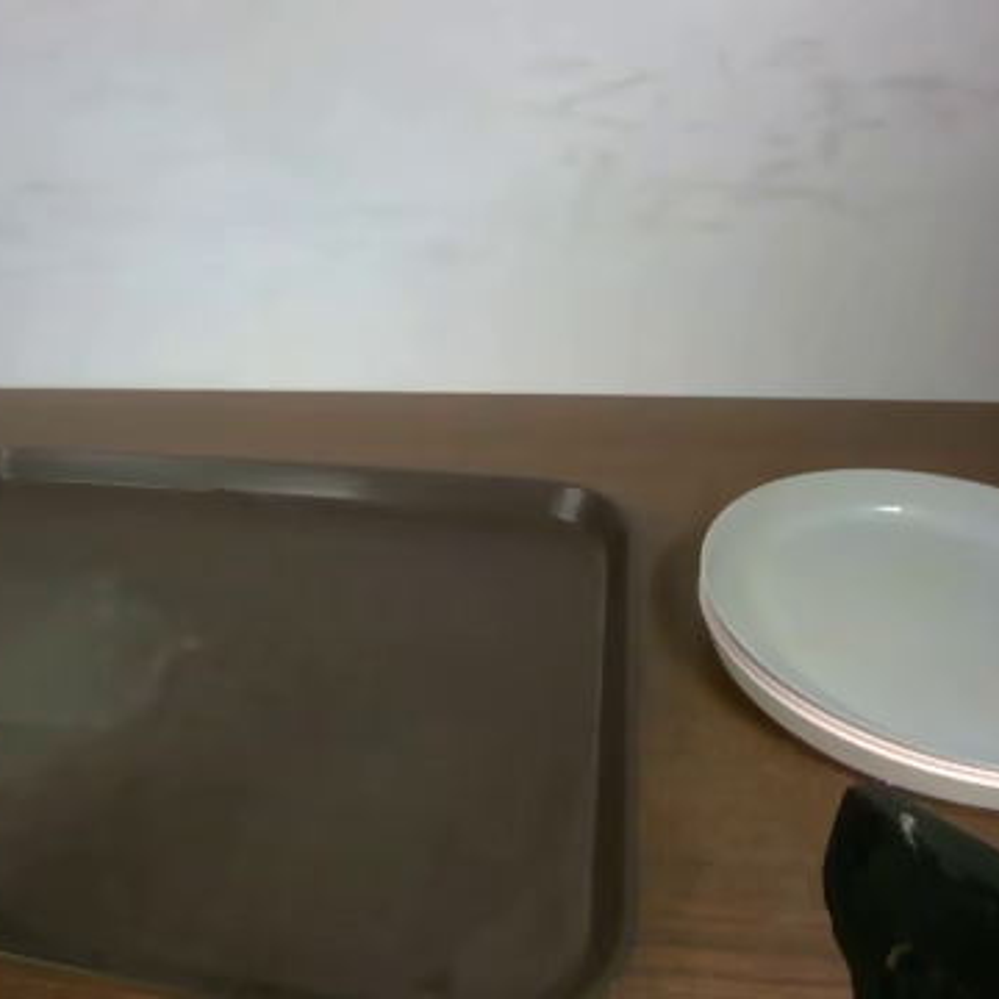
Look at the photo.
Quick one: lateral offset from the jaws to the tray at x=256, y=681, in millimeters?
58 left
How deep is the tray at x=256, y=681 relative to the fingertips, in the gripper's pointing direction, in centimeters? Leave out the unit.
23.3
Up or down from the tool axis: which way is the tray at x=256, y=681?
down
